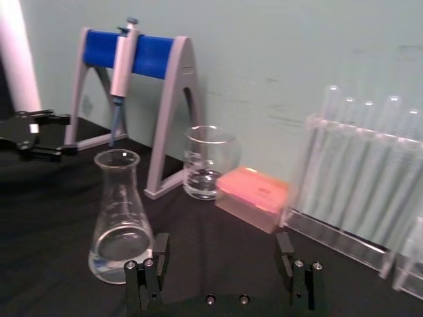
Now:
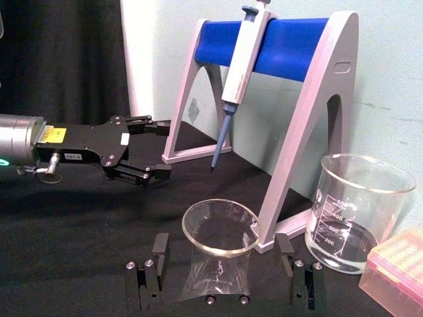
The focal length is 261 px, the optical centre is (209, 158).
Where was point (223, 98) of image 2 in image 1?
[111, 92]
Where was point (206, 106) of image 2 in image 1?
[99, 101]
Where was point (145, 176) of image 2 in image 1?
[57, 153]
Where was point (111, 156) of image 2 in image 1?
[25, 142]
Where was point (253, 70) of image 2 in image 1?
[132, 71]
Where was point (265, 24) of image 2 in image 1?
[136, 39]
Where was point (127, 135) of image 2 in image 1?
[36, 125]
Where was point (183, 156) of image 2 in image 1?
[84, 145]
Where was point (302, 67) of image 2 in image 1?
[163, 70]
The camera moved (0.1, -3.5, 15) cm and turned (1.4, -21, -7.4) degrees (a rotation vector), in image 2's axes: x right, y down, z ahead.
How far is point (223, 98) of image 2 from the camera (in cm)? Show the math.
Match in image 1: (111, 92)
Lens distortion: small
With the camera's turn undone = (111, 92) rotated by (-1.4, 21, 7.4) degrees = (219, 97)
Disparity in x = 219 - 223 = -4 px, too small to triangulate
Estimated depth ≈ 35.2 cm
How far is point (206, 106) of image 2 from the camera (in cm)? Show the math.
Match in image 1: (99, 101)
Lens distortion: small
With the camera's turn undone = (99, 101) rotated by (-1.4, 21, 7.4) degrees = (208, 105)
Disparity in x = 208 - 206 = 2 px, too small to triangulate
Estimated depth ≈ 70.0 cm
